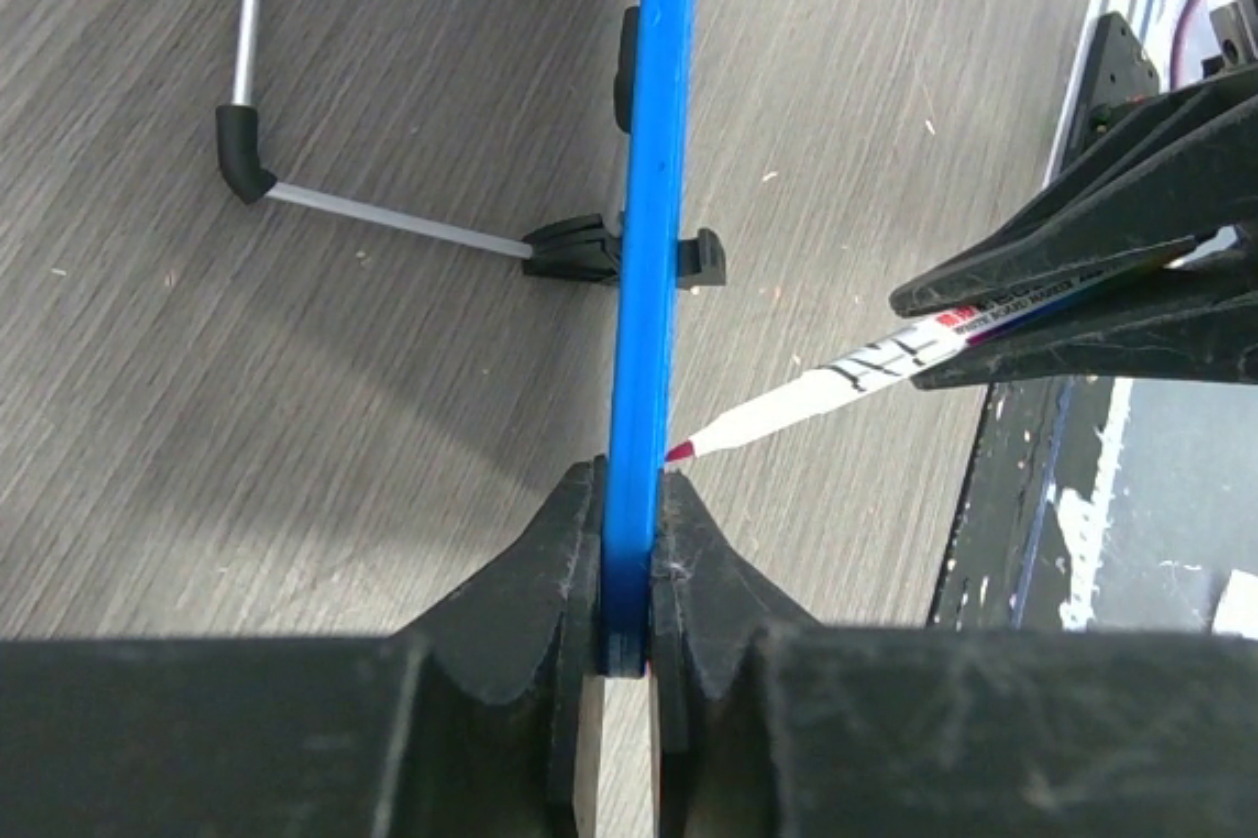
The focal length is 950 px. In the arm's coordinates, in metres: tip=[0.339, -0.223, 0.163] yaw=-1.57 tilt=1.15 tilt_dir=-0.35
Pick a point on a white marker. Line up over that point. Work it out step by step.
White marker: at (944, 333)
Going straight down, the gripper lands at: (311, 502)
Gap right in the image ~ 0.090 m
Gap up in the image ~ 0.036 m
Image right, in the arm's axes = (cos(yaw), sin(yaw)) = (cos(-1.57), sin(-1.57)) = (0.001, -1.000)
Image up, in the arm's axes = (-sin(yaw), cos(yaw)) = (1.000, 0.001)
Move = gap right * image right + gap up * image up = 0.090 * (0.001, -1.000) + 0.036 * (1.000, 0.001) = (0.036, -0.090) m
Target = tip + move = (0.339, -0.223) + (0.036, -0.090) = (0.375, -0.313) m
Length of the move = sqrt(0.036**2 + (-0.090)**2) = 0.097 m
Lined up to begin with (within 0.02 m)? 0.097 >= 0.02, so no
